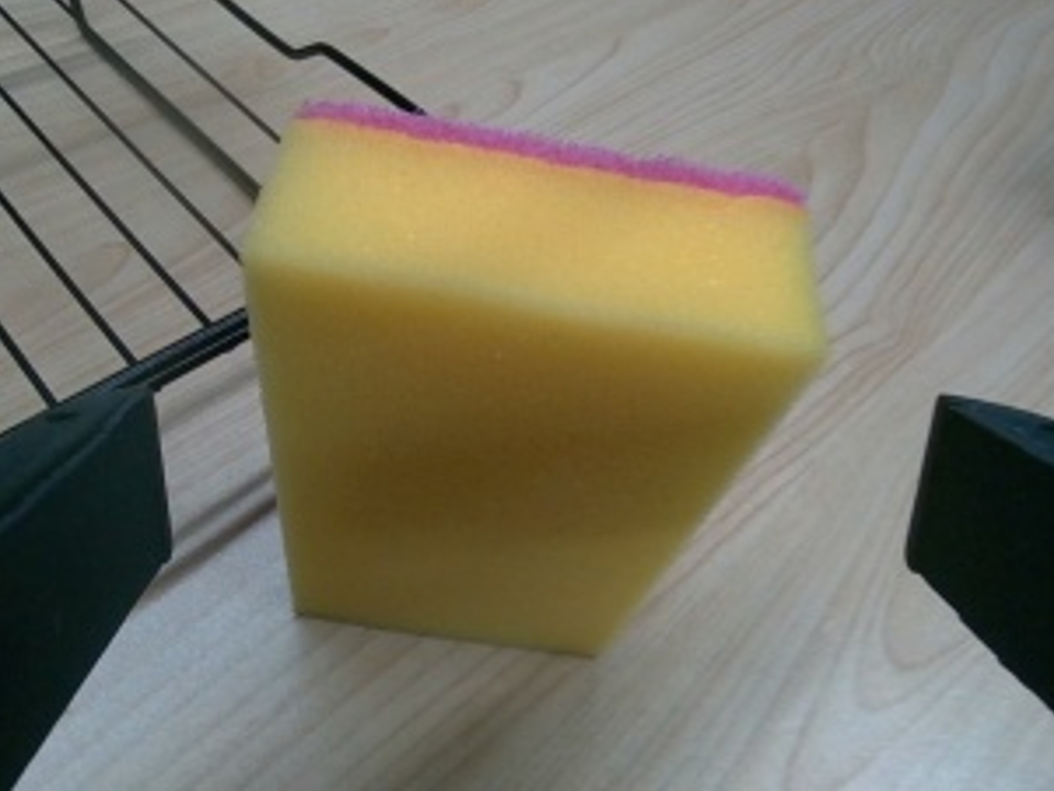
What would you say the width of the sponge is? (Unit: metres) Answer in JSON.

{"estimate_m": 0.065}

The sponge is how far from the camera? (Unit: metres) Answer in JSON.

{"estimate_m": 0.094}

